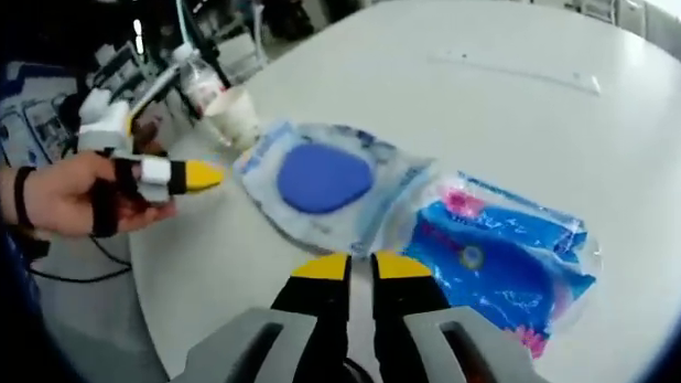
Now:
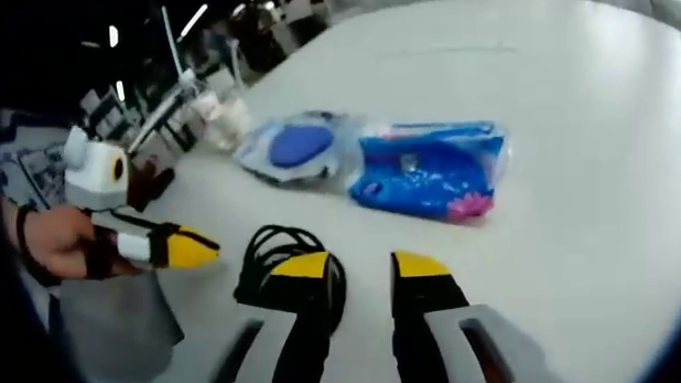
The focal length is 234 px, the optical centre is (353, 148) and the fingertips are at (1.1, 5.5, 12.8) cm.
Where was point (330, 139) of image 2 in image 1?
[367, 186]
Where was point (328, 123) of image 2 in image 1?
[367, 151]
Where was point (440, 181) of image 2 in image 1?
[498, 288]
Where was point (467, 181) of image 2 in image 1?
[528, 302]
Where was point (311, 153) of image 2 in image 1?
[336, 205]
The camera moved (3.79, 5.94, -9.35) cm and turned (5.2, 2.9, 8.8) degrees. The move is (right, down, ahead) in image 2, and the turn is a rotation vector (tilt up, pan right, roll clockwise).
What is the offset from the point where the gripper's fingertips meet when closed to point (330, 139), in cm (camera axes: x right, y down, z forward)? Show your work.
Match in image 1: (367, 186)
Lens distortion: small
With the camera's turn undone = (367, 186) rotated by (-5.2, -2.9, -8.8) degrees = (363, 206)
Disparity in y = 206 − 139 = 67 px
Pixels from centre = 206 − 148 = 58 px
Depth = (focal length × move down − pixels from centre × move ahead) ÷ disparity = (234 × 5.94 − 58 × (-9.35)) ÷ 67 = (1389.96 − (-542.3)) ÷ 67 = 1932.26 ÷ 67 = 28.8 cm
Right of the camera ≈ -3.0 cm
Down from the camera ≈ -1.1 cm
Offset = (right, down, depth) − fingertips = (-3.0, -1.1, 28.8) − (1.1, 5.5, 12.8) = (-4.1, -6.6, 16.0) cm
Would closing now pinch that exact spot? no
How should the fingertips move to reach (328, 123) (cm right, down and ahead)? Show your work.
Match in image 1: (367, 151)
Lens distortion: small
With the camera's turn undone = (367, 151) rotated by (-5.2, -2.9, -8.8) degrees = (357, 171)
Disparity in y = 171 − 123 = 48 px
Pixels from centre = 171 − 148 = 23 px
Depth = (focal length × move down − pixels from centre × move ahead) ÷ disparity = (234 × 5.94 − 23 × (-9.35)) ÷ 48 = (1389.96 − (-215.05)) ÷ 48 = 1605.01 ÷ 48 = 33.4 cm
Right of the camera = (x − centre x) × depth ÷ focal length = (328 − 353) × 33.4 ÷ 234 = -3.6 cm
Down from the camera = (y − centre y) × depth ÷ focal length = (123 − 148) × 33.4 ÷ 234 = -3.6 cm
Offset = (right, down, depth) − fingertips = (-3.6, -3.6, 33.4) − (1.1, 5.5, 12.8) = (-4.7, -9.1, 20.6) cm
Would closing now pinch that exact spot? no
